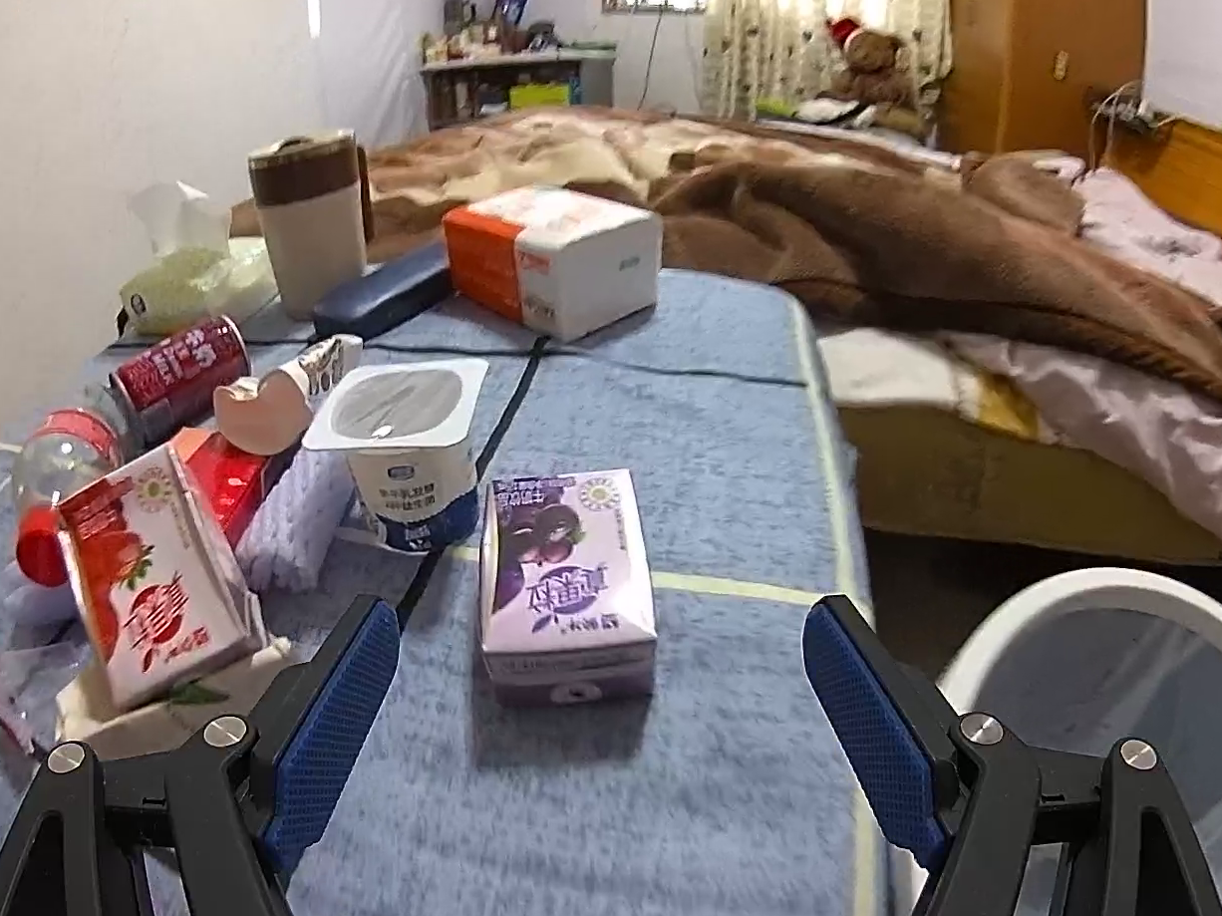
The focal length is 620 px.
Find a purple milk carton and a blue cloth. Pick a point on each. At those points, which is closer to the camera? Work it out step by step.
Purple milk carton: pixel (567, 592), depth ≈ 17.5 cm
Blue cloth: pixel (656, 866), depth ≈ 13.8 cm
Comparison: 13.8 < 17.5
Answer: blue cloth
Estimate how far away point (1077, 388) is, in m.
0.47
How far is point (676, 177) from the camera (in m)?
0.81
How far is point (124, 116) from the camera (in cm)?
98.2
